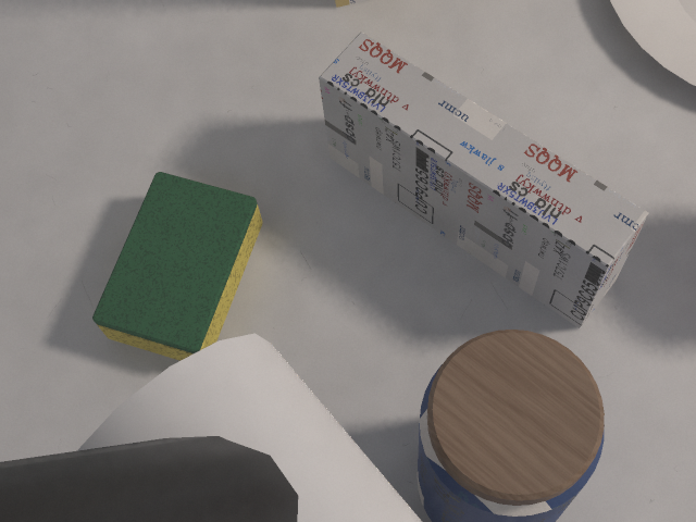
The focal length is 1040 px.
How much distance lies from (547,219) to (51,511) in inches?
13.05

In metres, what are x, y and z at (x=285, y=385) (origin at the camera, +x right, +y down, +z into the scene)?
(-0.021, 0.042, 0.353)

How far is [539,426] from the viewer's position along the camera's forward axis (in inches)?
16.38

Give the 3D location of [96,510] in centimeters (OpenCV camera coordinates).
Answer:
(-5.8, 5.8, 24.1)

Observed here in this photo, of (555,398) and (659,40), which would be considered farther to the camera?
(659,40)

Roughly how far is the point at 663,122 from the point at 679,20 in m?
0.070

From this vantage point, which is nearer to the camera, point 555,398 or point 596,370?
point 555,398

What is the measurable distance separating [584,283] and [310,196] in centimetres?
17.6

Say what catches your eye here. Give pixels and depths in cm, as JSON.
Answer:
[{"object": "jar", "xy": [508, 431], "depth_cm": 41.6}, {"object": "sponge", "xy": [178, 268], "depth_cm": 57.2}]

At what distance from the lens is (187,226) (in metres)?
0.582

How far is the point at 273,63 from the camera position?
659 millimetres

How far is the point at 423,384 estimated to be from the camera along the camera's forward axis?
1.875 feet

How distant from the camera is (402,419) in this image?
56.5cm

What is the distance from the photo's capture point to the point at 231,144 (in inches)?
25.09

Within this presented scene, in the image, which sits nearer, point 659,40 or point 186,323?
point 186,323

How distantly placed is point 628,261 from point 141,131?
0.991ft

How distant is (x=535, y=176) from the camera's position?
0.517 meters

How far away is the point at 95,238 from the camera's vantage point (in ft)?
2.024
